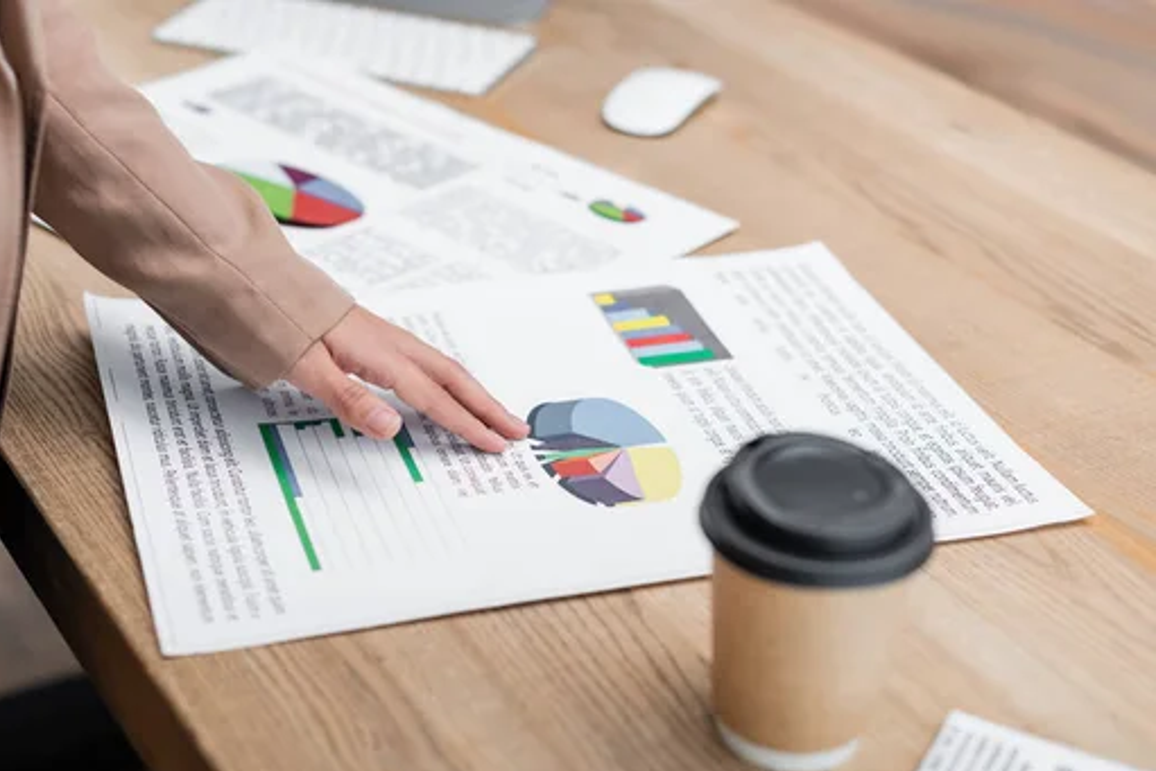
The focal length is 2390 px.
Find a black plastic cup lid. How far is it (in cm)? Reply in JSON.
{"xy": [817, 514], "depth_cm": 94.2}
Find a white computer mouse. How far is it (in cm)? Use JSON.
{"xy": [657, 100], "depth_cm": 155.2}
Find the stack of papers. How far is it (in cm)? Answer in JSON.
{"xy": [412, 182], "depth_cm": 147.4}
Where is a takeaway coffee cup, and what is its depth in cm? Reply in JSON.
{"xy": [808, 593], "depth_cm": 93.9}
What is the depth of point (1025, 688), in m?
1.05
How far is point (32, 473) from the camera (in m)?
1.16
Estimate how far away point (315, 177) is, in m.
1.47
